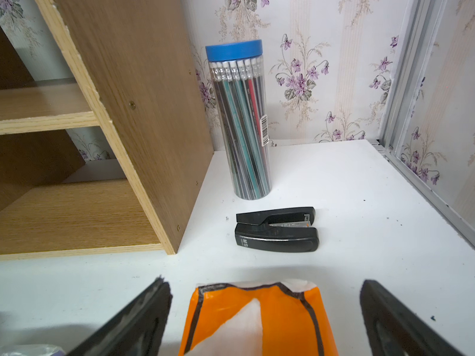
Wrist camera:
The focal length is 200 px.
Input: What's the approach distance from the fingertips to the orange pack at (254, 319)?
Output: 0.008 meters
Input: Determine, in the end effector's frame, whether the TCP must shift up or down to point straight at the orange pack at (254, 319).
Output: down
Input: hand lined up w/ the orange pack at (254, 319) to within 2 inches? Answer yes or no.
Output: yes
